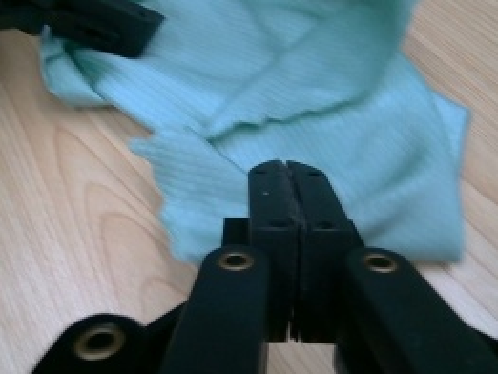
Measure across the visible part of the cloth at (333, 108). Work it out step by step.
Physical size ≈ 13.3 cm
Edge pixels: (117, 108), (462, 108)
Size in pixels = 462 - 117 = 345 px
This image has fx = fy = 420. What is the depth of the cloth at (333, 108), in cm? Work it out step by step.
Distance = focal length × physical size / size in pixels = 420 × 13.3 / 345 = 16.2 cm
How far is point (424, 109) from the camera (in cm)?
14.5
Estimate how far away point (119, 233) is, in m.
0.146
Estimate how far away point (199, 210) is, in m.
0.135
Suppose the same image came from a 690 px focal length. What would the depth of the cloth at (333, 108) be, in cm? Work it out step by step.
Distance = focal length × physical size / size in pixels = 690 × 13.3 / 345 = 26.6 cm
